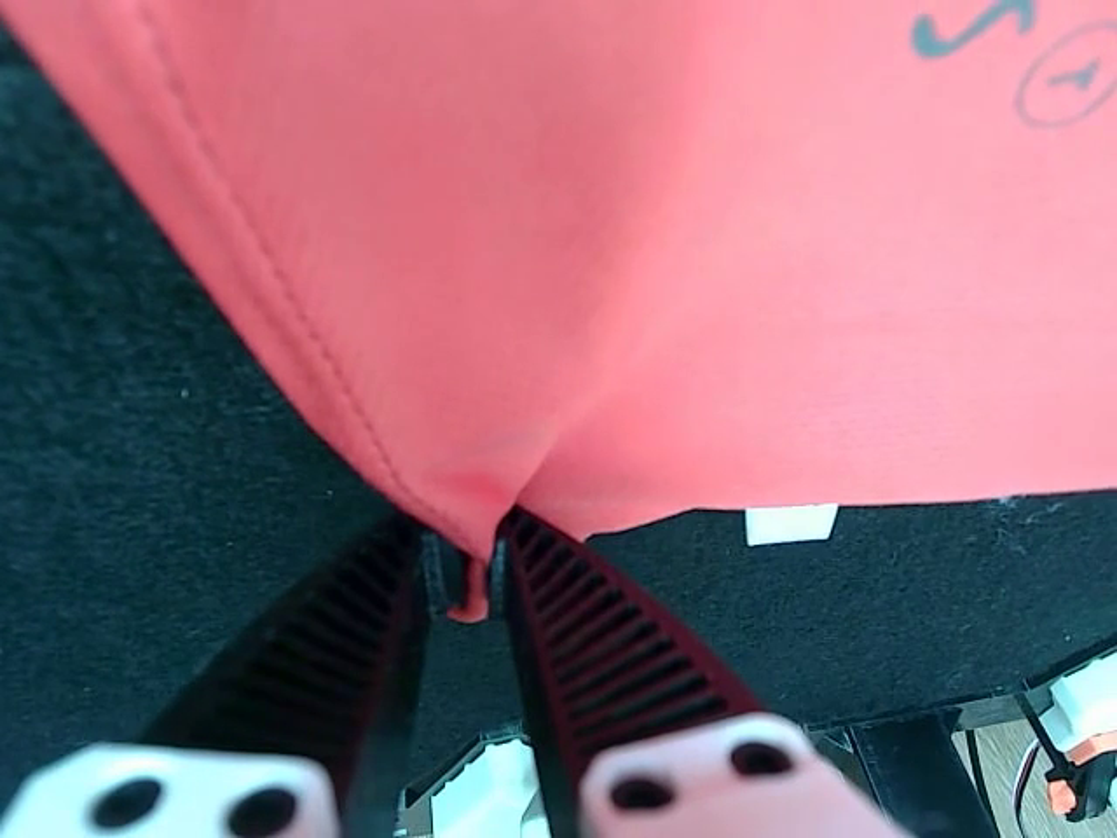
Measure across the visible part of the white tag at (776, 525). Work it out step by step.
Physical span ≈ 2.0 cm
Opposite edges: (745, 527), (834, 522)
Apparent span = √((834 − 745)² + (527 − 522)²) = 89 px
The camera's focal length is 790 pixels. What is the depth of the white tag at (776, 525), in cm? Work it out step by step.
Distance from the camera = focal length × physical span ÷ apparent span = 790 × 2.0 ÷ 89 = 17.8 cm
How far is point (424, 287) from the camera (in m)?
0.107
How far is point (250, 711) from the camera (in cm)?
8.3
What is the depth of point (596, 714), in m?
0.085
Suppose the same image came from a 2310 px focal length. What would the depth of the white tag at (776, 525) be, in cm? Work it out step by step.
Distance from the camera = focal length × physical span ÷ apparent span = 2310 × 2.0 ÷ 89 = 51.9 cm
